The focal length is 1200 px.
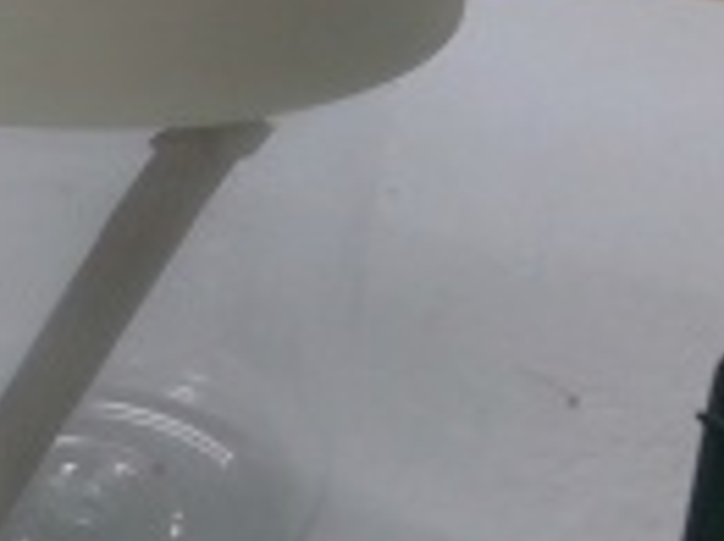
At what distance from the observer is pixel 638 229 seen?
0.286 metres

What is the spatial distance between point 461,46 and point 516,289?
5.23 inches

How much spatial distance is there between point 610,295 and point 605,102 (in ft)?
0.329

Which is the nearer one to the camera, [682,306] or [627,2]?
[682,306]

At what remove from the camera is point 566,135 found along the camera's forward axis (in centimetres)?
32.6

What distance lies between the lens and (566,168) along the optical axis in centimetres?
31.0

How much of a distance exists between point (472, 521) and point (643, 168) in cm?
14.1

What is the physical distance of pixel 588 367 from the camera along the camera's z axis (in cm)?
23.8

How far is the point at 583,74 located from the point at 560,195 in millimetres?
76

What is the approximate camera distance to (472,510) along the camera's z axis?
0.199 metres

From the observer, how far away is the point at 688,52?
15.05 inches

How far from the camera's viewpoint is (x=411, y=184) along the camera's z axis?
294 millimetres

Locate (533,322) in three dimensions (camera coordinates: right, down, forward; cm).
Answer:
(3.1, 1.0, 24.9)

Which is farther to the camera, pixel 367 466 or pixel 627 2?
pixel 627 2

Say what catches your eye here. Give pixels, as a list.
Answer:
- cup [102, 350]

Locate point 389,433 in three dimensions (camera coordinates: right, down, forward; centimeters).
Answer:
(0.4, 2.8, 21.4)

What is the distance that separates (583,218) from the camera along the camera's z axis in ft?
0.947

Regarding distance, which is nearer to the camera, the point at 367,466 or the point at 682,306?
the point at 367,466
